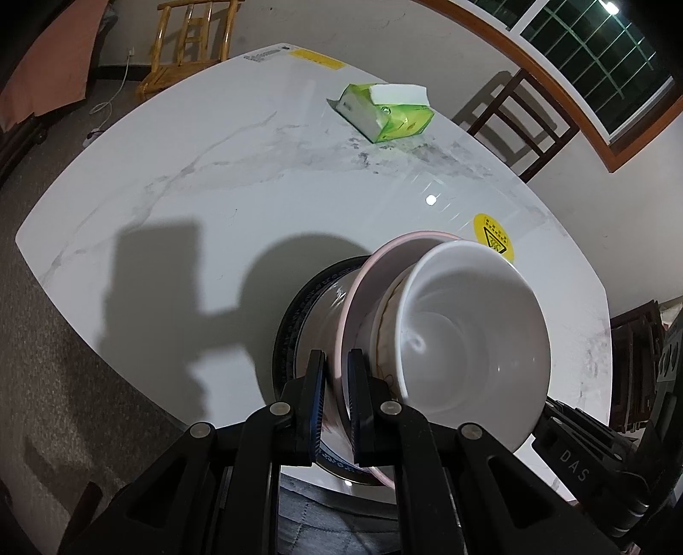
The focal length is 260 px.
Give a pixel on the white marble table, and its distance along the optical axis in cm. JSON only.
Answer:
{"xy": [192, 179], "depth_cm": 23.4}

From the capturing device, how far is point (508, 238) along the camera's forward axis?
0.383 meters

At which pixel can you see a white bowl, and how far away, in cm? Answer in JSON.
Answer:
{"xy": [474, 337], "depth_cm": 16.2}

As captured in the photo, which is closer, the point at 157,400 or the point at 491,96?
the point at 157,400

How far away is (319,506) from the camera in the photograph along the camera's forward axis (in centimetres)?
20.4

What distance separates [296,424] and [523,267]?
45.3cm

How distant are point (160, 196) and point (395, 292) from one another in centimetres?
25.6

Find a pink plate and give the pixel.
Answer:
(357, 299)

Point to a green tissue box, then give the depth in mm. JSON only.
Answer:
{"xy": [384, 111], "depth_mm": 303}

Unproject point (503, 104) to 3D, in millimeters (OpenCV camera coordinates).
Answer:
(689, -784, 735)

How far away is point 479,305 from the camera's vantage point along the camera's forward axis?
15.6 centimetres

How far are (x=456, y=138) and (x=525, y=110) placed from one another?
24.54 inches

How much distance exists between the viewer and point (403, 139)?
37.8 centimetres

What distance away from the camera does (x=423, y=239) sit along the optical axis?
0.139 metres

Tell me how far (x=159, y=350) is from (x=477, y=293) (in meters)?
0.240

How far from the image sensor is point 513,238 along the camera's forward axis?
0.390 metres

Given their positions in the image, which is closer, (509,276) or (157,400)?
(509,276)

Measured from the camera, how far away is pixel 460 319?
0.164 m

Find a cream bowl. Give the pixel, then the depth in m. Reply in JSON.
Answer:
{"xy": [384, 308], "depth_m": 0.112}

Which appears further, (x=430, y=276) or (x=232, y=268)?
(x=232, y=268)

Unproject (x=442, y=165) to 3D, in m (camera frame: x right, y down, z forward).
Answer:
(0.175, -0.214, 0.388)

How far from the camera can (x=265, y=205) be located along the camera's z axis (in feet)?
0.819
